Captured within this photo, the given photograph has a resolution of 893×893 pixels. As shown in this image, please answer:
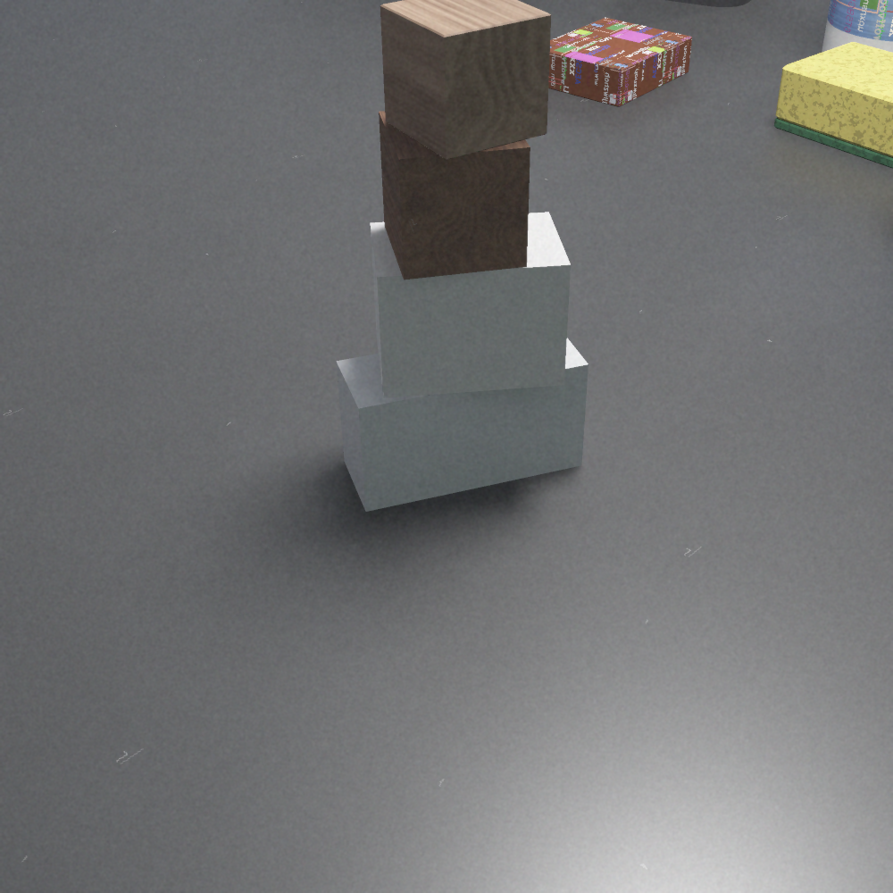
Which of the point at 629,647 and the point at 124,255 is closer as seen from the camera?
the point at 629,647

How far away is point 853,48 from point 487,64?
0.494 metres

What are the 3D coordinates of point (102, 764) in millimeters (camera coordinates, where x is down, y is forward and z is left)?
(97, 360, 105)

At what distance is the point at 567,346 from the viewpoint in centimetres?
46.0

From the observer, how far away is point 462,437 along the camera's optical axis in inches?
17.74

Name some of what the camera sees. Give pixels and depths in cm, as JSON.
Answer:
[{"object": "box", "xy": [616, 61], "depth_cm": 79.7}, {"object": "cube", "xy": [454, 206], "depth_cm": 39.0}]

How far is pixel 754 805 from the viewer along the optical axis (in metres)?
0.345

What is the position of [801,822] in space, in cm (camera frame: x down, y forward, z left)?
(10.8, 34.0, -10.2)

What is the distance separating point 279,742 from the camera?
0.366m

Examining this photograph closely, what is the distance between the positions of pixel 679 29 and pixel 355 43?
0.835 feet

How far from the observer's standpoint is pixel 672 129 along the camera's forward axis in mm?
766

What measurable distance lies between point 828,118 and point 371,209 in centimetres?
29.2

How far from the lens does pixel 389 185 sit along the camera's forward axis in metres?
0.406

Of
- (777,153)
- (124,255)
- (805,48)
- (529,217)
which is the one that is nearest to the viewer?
(529,217)

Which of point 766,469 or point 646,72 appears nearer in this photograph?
point 766,469

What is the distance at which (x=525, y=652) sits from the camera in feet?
1.298

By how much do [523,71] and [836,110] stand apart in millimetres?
421

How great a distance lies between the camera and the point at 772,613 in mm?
409
